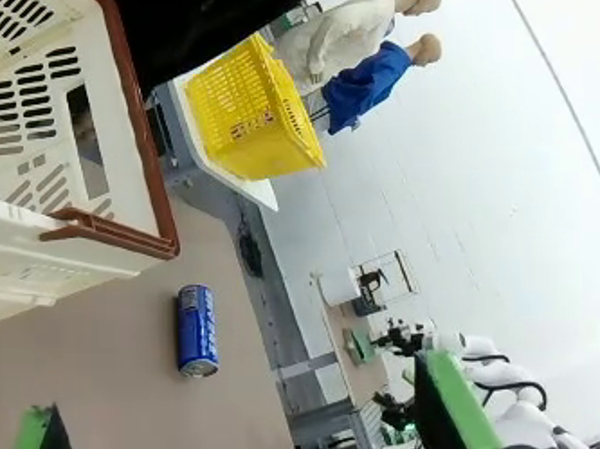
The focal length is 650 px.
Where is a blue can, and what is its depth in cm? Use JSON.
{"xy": [197, 302], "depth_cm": 93.7}
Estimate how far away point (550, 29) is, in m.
4.111
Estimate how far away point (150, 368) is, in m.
0.814
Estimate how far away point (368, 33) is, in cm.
281.2
